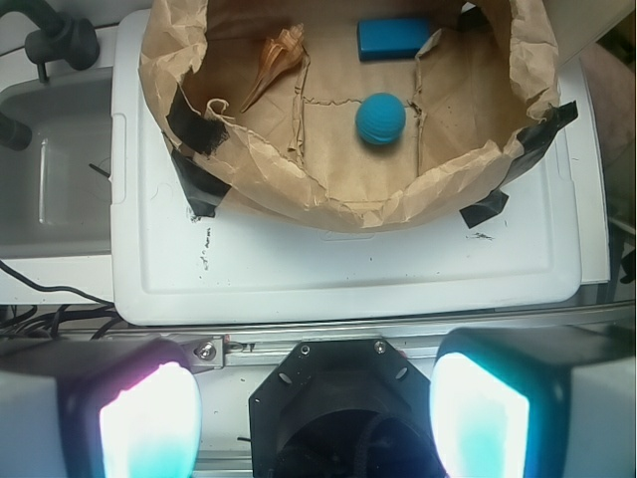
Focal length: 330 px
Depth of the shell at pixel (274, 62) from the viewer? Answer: ~26.8 cm
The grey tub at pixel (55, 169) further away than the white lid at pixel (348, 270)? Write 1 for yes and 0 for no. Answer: 1
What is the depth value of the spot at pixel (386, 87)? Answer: ~28.8 cm
